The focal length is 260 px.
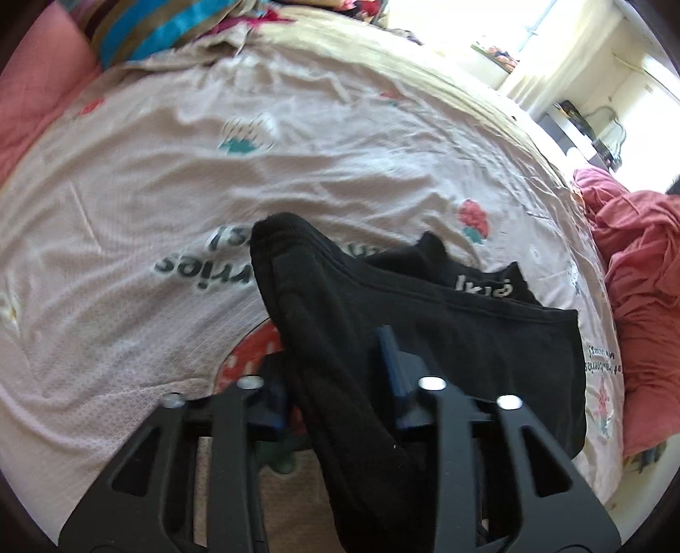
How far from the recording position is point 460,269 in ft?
0.78

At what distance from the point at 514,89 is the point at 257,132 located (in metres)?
2.83

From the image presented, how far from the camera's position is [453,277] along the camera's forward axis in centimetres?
22.6

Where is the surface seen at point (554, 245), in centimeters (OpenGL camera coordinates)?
(41.0, 4.9, -37.3)

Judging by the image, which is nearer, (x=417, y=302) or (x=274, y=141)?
(x=417, y=302)

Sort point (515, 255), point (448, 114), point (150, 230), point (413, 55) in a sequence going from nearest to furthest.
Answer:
point (150, 230) → point (515, 255) → point (448, 114) → point (413, 55)

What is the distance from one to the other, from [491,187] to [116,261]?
486mm

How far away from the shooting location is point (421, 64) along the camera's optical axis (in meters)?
0.70

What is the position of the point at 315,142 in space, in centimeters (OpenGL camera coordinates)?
(-2.6, 14.0, -26.0)

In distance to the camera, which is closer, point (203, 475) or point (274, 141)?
point (203, 475)

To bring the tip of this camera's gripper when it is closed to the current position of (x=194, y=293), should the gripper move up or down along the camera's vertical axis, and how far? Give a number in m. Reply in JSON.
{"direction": "up", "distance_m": 0.020}

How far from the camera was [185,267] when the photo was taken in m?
0.16

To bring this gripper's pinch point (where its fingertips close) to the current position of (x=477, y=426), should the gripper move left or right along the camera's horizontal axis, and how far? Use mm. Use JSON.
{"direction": "right", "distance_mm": 41}

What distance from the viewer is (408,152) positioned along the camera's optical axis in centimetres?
31.2

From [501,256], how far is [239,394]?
33.4 centimetres

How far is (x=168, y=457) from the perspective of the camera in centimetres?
4.2

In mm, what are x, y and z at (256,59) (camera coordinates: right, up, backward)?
(-141, 362, -323)

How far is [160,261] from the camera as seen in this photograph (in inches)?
5.95

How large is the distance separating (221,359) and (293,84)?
14.30 inches

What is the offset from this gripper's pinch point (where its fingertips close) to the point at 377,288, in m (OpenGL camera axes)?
(0.026, 0.023, -0.048)

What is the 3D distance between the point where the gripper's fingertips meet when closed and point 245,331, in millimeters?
69

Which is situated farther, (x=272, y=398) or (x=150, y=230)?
(x=150, y=230)

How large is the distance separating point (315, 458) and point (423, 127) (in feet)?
1.45

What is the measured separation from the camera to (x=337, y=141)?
0.27 meters

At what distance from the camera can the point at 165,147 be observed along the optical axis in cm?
19.5

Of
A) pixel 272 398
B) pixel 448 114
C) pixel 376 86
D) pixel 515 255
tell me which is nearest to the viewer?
pixel 272 398

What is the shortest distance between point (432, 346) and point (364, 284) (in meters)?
0.07
